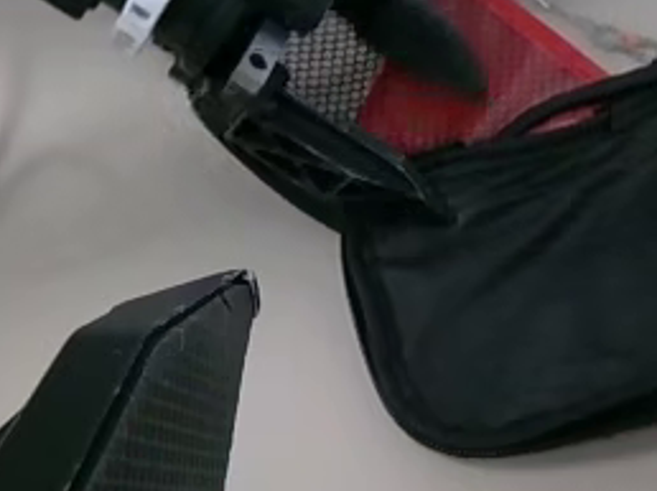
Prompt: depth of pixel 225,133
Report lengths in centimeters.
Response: Somewhere near 33.5 centimeters.

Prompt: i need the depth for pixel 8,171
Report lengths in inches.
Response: It's roughly 14.8 inches from the lens.

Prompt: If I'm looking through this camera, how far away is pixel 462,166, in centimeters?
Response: Somewhere near 35.9 centimeters.

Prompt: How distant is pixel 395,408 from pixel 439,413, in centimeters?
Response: It's about 1.3 centimeters.

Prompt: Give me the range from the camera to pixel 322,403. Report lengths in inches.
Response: Maybe 12.2 inches.

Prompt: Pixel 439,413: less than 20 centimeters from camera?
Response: no

